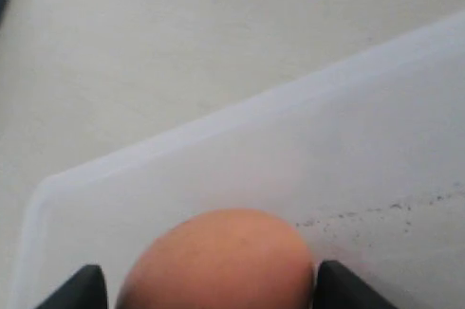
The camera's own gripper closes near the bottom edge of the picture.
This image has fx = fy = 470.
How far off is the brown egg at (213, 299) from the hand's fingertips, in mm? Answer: 20
